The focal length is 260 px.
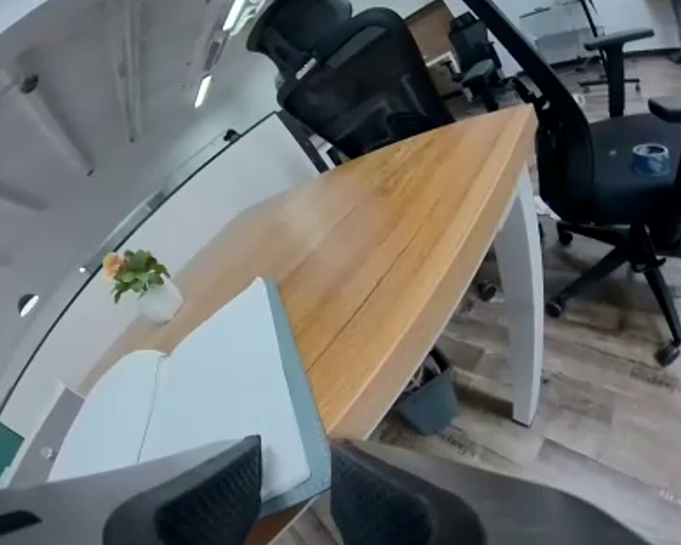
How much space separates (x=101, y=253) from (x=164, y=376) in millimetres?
5718

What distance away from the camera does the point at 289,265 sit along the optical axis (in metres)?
0.265

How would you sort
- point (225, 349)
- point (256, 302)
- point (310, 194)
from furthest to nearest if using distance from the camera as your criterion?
point (310, 194), point (256, 302), point (225, 349)

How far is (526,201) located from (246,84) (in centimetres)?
610.8

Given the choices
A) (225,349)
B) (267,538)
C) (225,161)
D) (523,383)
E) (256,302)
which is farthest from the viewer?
(225,161)

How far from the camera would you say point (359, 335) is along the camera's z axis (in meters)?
0.137

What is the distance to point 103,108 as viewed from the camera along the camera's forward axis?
2905mm

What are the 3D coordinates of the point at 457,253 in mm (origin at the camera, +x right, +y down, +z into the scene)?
(65, -11, 146)

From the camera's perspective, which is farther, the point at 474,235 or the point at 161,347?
the point at 161,347

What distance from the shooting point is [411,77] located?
0.603 m

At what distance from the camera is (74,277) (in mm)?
3527

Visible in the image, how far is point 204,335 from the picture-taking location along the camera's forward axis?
0.208 meters

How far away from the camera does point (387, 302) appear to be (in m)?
0.146

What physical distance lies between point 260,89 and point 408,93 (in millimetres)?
5483

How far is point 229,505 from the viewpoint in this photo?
2.51 inches

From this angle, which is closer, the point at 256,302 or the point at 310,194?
the point at 256,302

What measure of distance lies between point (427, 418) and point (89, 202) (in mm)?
6084

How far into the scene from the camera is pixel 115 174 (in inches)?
154.11

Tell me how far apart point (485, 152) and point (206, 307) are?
0.366 m

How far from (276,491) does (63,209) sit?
20.304 feet

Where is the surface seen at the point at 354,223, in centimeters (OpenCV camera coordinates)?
(1.4, -4.7, 25.3)

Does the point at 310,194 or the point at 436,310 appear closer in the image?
the point at 436,310

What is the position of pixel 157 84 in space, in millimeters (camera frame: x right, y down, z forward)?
(-3122, -3589, 3619)
